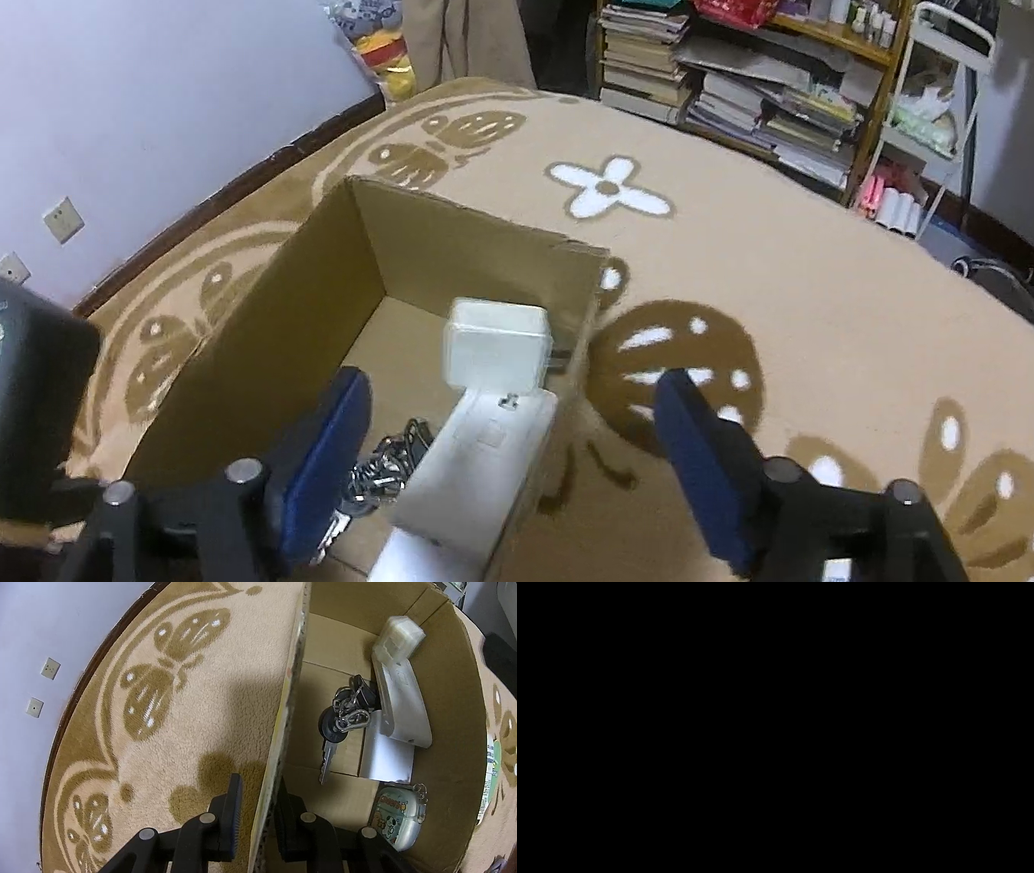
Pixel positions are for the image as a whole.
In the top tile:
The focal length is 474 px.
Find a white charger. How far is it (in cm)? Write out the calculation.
Position in the image: (494, 350)
Endpoints: (443, 341), (551, 350)
Size in pixels = √((551 − 443)² + (350 − 341)²) = 108 px
Real size ≈ 5.3 cm
Depth = focal length × real size / size in pixels = 474 × 5.3 / 108 = 23.3 cm
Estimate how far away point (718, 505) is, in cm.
6.9
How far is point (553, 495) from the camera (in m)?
0.229
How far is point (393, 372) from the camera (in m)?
0.274
